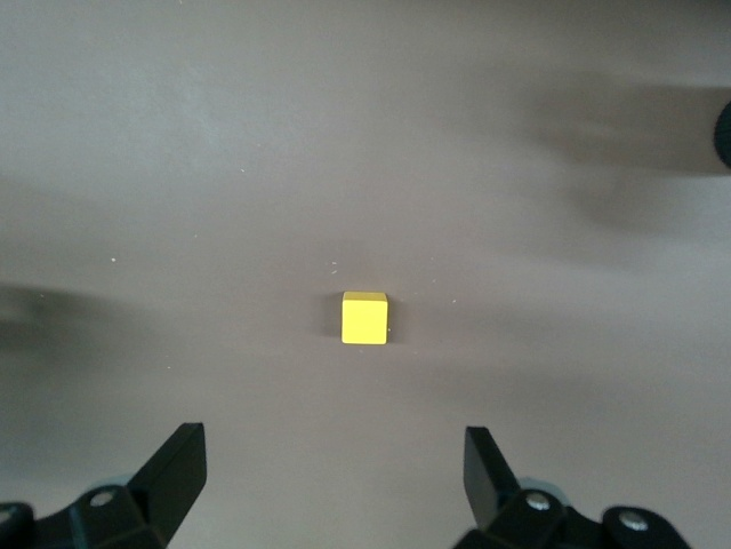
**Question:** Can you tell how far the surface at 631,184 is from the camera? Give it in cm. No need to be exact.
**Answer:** around 51 centimetres

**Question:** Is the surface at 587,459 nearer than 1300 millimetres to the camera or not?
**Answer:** yes

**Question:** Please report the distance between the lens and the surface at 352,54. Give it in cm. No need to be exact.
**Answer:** around 49 centimetres

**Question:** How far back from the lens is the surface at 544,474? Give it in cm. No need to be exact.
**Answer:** around 58 centimetres

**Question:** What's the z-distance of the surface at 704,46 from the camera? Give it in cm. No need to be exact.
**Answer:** around 48 centimetres

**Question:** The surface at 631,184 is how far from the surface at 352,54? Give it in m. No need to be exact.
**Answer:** around 0.35 metres

